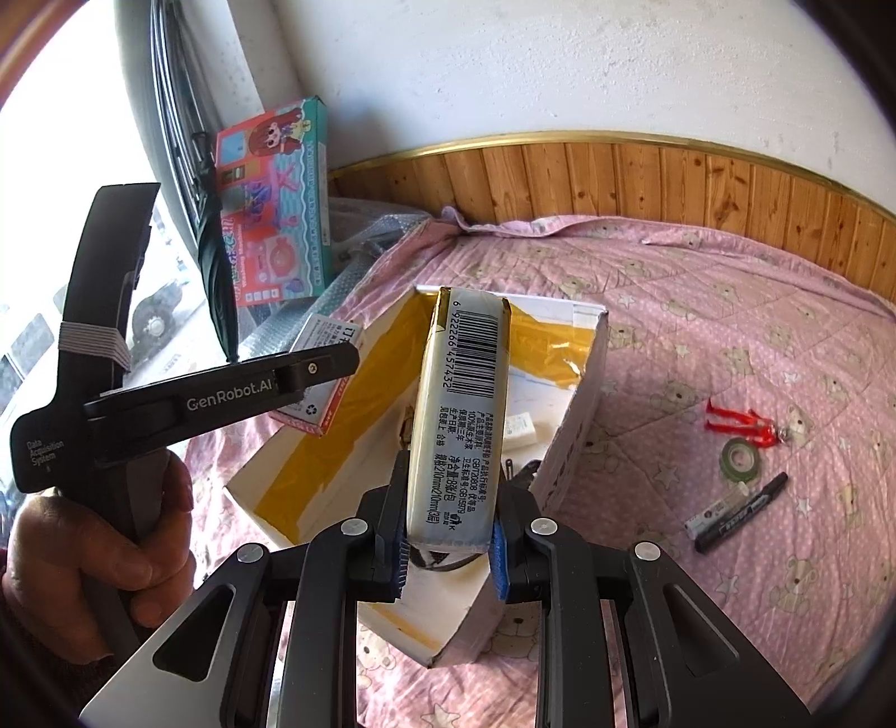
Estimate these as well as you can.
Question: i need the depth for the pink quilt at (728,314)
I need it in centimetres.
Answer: Roughly 39.0 centimeters.

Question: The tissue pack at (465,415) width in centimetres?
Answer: Maybe 2.3 centimeters.

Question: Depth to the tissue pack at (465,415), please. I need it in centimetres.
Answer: Estimated at 8.8 centimeters.

